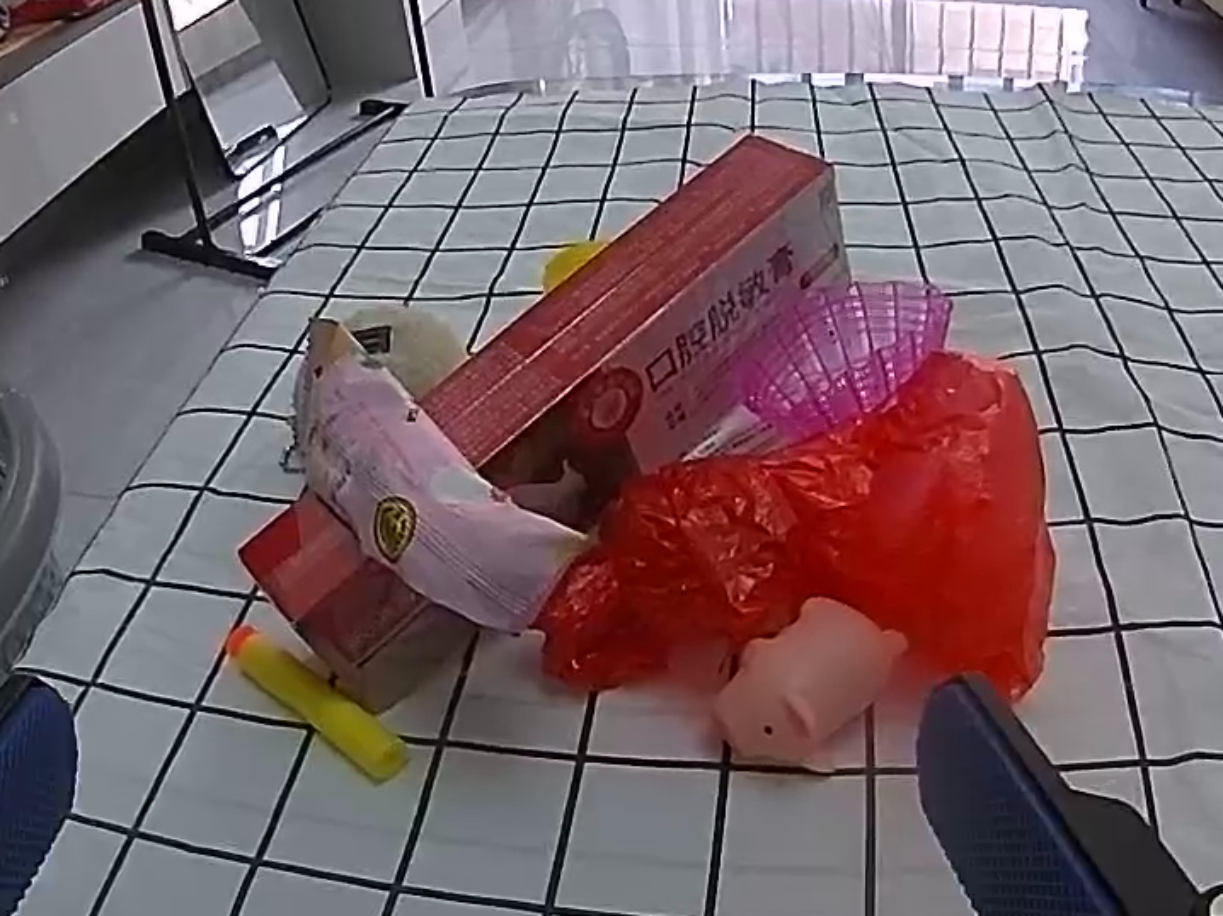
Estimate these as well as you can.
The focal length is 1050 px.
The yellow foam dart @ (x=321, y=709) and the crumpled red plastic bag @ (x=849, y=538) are 15.0 cm apart.
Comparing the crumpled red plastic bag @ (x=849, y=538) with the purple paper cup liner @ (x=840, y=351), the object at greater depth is the purple paper cup liner.
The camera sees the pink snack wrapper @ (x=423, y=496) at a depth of 24.2 cm.
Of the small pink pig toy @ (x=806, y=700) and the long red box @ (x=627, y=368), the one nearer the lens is the small pink pig toy.
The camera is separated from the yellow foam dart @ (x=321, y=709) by 28.3 cm.
